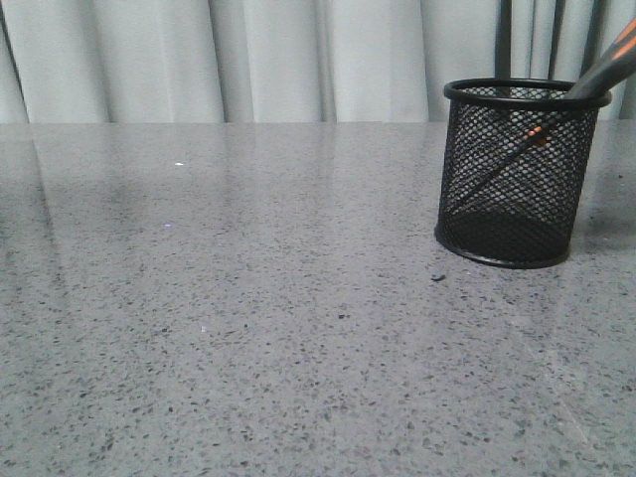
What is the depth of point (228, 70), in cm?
69.4
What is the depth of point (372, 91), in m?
0.657
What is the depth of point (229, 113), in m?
0.713
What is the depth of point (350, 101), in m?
0.665
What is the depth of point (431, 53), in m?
0.692
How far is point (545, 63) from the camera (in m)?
0.666
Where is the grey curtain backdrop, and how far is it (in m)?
(62, 61), 0.637 m
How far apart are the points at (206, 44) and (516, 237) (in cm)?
50.9
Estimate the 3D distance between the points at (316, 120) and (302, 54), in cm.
8.9
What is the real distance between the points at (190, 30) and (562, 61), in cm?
50.0
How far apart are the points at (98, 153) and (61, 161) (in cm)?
5.3
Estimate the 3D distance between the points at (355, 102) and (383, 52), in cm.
7.3
